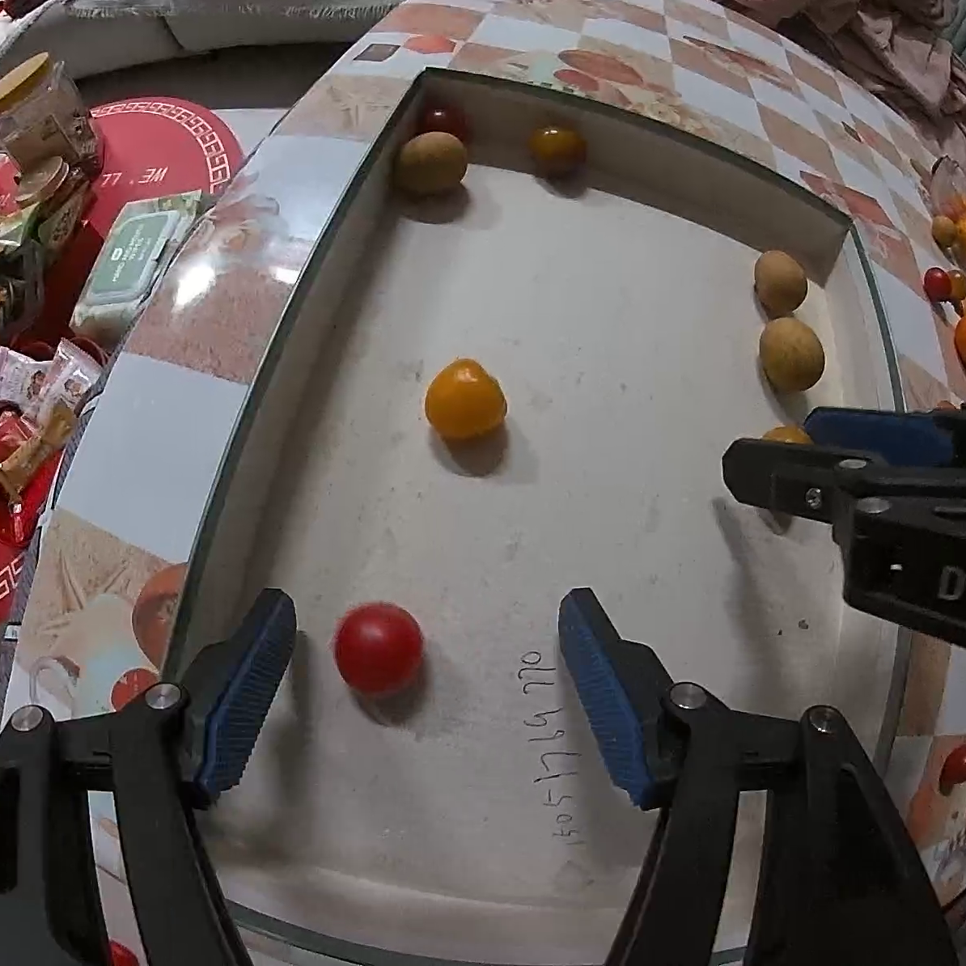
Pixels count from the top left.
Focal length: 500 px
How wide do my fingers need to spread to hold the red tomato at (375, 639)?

2.1 centimeters

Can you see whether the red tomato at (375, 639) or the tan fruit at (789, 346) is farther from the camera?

the tan fruit

